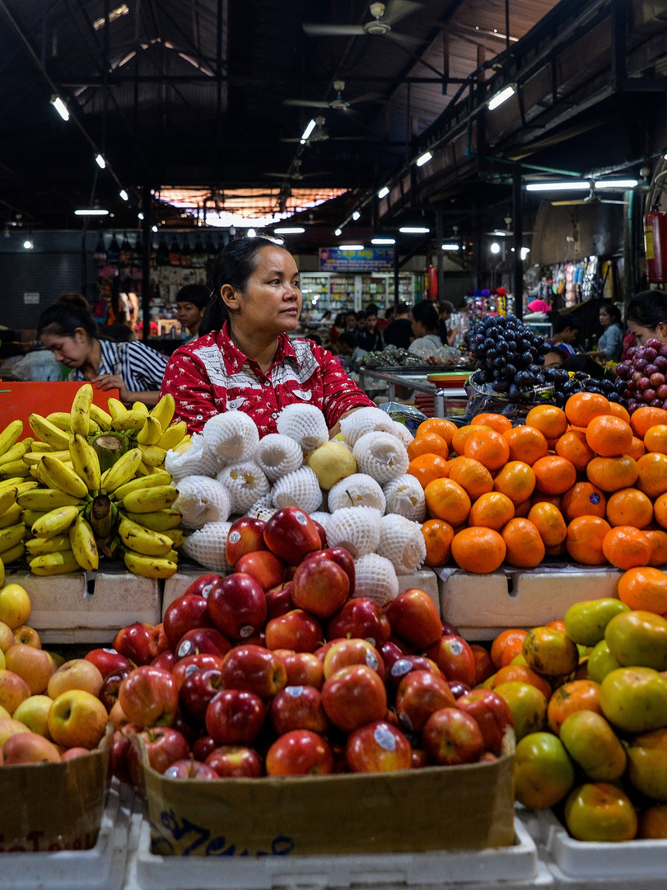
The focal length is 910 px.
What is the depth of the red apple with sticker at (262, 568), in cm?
206.4
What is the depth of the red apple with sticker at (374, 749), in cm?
154.4
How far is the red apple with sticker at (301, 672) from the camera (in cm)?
172.7
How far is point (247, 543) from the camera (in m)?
2.18
